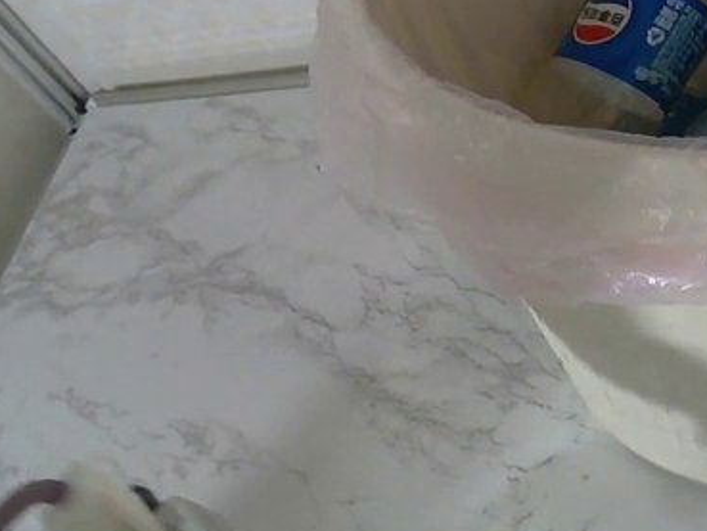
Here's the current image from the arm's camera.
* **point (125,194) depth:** 29 in
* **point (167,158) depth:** 29 in
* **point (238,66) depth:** 30 in
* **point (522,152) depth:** 7 in
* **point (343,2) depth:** 9 in
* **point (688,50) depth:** 13 in
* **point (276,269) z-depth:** 24 in
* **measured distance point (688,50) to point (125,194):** 21 in
